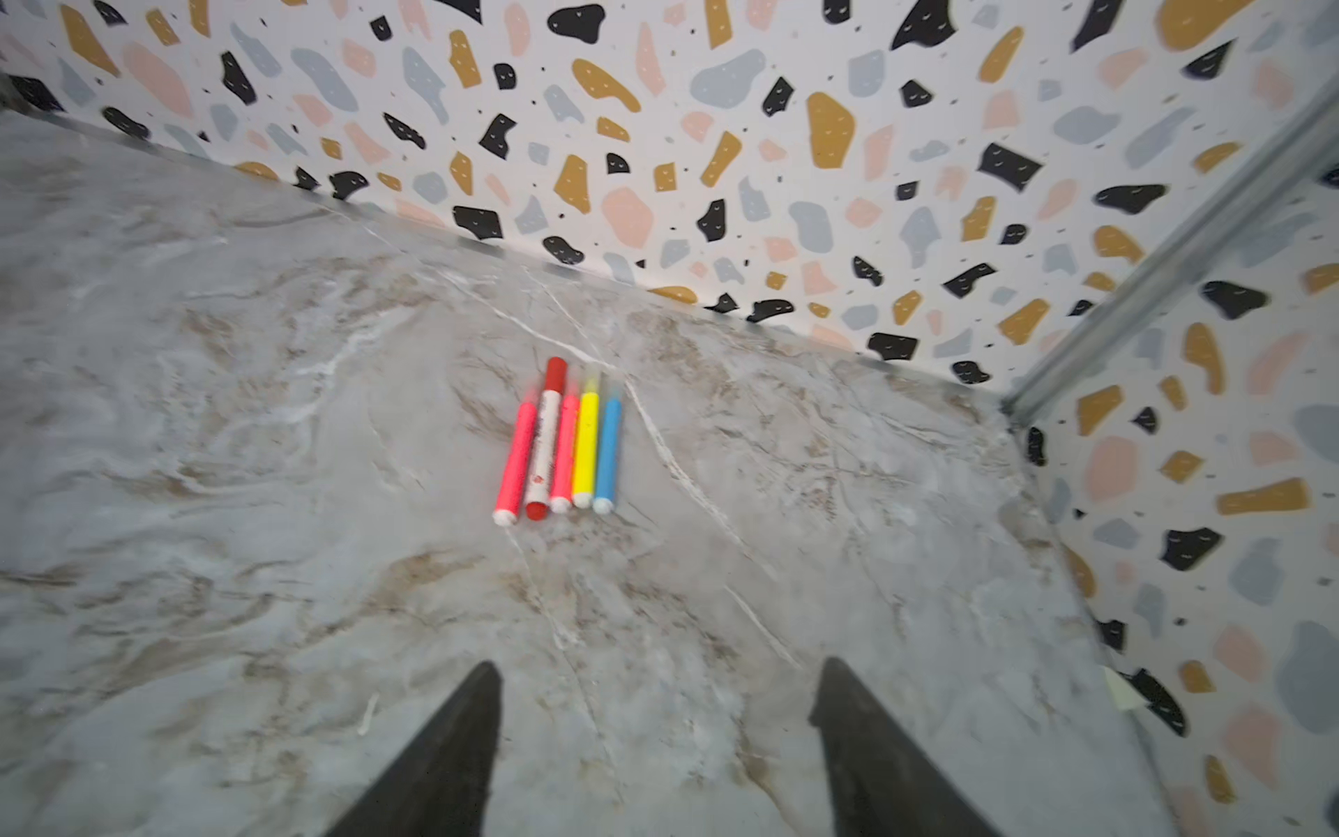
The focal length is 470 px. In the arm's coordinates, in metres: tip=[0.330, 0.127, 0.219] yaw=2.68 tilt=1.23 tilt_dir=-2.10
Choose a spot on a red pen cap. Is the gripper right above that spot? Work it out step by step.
Red pen cap: at (555, 374)
Spot straight below the gripper: (578, 810)
Offset right in the image ~ -0.053 m
Offset up in the image ~ 0.274 m
Image right, in the arm's axes = (cos(yaw), sin(yaw)) = (cos(2.68), sin(2.68)) = (-0.895, 0.445)
Image up, in the arm's axes = (-sin(yaw), cos(yaw)) = (-0.445, -0.895)
Move = offset right * image right + offset up * image up = -0.053 * (-0.895, 0.445) + 0.274 * (-0.445, -0.895) = (-0.074, -0.269) m
New position = tip + move = (0.330, 0.127) + (-0.074, -0.269) = (0.256, -0.142) m
Length of the move = sqrt((-0.074)**2 + (-0.269)**2) = 0.279 m
Lined up (within 0.02 m)? 0.279 >= 0.02, so no
